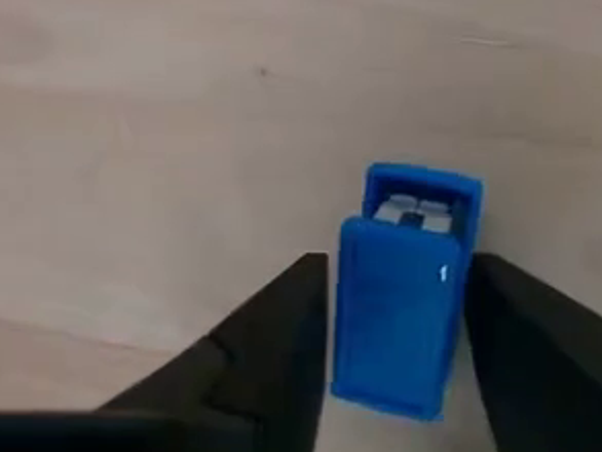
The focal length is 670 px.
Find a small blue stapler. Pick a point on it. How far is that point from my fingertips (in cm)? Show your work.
Where the fingertips would meet: at (396, 283), depth ≈ 11.0 cm
Small blue stapler: at (403, 284), depth ≈ 9.2 cm
Ahead = object depth − fingertip depth = 9.2 − 11.0 = -1.8 cm
Right of the fingertips ≈ -0.1 cm
Down from the fingertips ≈ -0.3 cm
Straight-line distance = √(ahead² + right² + down²) = √((-1.8)² + (-0.1)² + (-0.3)²) = 1.8 cm
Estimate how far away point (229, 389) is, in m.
0.062
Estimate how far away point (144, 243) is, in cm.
11.9
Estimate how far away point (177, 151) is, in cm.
11.6
